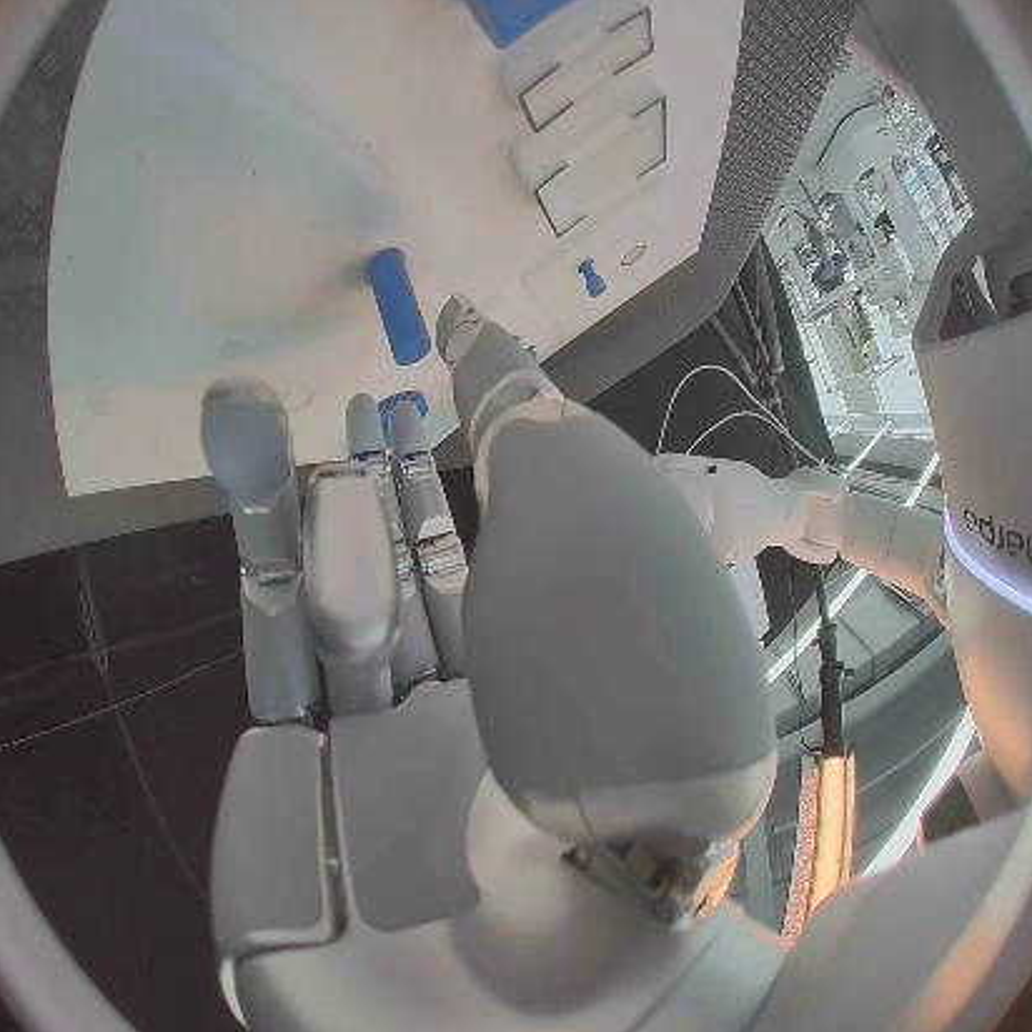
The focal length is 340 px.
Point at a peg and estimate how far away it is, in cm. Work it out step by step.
Location: (394, 304)
Edges: (380, 251), (415, 361)
Size in the image = sqrt((415 - 380)**2 + (361 - 251)**2) = 115 px
Real size ~ 4.5 cm
Depth = focal length * real size / size in the image = 340 * 4.5 / 115 = 13.3 cm
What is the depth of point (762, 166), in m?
0.190
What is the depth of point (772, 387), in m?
0.615
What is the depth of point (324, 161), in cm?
8.3
